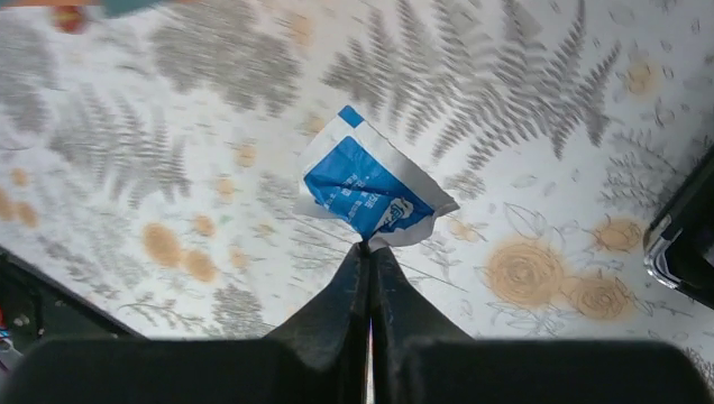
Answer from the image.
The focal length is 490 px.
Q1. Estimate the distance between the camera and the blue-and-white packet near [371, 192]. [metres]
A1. 0.14 m

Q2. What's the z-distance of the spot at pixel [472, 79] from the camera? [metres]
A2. 0.25 m

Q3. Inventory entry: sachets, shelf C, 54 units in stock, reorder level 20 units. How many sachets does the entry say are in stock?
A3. The entry lists 54 units in stock.

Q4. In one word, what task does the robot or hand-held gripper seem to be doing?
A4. Picking

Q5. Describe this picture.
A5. A dark gripper holds a small blue-and-white packet above a pale surface patterned with grey ferns and yellow-orange flowers, with a black object at the right edge.

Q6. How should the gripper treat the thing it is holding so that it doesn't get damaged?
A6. Hold it by the edge with a light, steady grip so it doesn't tear or burst.

